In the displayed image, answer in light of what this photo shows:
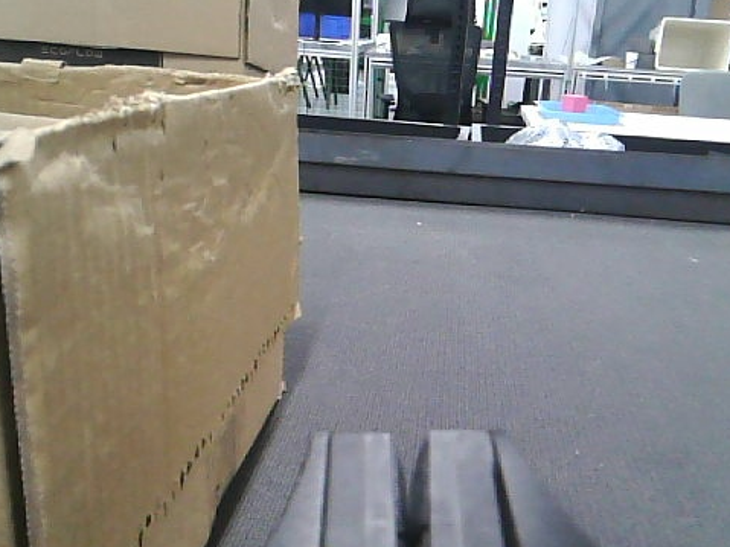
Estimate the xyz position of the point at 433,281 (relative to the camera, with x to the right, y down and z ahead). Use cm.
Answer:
(6.4, 0.7, 70.0)

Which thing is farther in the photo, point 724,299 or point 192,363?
point 724,299

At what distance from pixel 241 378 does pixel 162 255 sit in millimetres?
137

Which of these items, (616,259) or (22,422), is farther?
(616,259)

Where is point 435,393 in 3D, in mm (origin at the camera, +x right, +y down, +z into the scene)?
(45, 78, 486)

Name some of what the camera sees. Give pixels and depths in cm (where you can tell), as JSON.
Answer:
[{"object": "cardboard box", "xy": [119, 384], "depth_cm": 22.5}, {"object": "dark rail", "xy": [605, 177], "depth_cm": 104.4}, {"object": "office chair", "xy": [430, 49]}]

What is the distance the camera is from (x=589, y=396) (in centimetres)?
49.1

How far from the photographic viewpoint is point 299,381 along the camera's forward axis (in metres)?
0.507

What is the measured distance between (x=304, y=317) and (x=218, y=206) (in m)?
0.315

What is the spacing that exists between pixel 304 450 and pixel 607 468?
184 mm

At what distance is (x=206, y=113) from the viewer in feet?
0.941

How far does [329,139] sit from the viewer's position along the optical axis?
1073 millimetres

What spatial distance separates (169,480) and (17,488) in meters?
0.098

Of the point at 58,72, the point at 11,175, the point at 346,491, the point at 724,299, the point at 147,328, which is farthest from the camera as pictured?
the point at 724,299

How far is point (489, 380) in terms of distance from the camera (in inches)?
20.04

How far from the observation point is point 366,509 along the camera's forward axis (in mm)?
89

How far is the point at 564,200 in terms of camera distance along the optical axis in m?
1.056

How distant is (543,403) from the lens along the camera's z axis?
1.576ft
